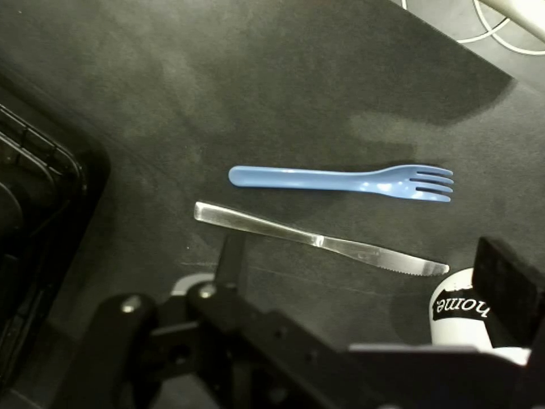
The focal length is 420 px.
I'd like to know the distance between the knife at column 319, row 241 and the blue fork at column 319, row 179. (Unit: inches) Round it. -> I'd say 2 inches.
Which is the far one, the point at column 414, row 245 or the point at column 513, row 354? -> The point at column 414, row 245 is deeper.
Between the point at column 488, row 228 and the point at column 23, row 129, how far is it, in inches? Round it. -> The distance is about 14 inches.
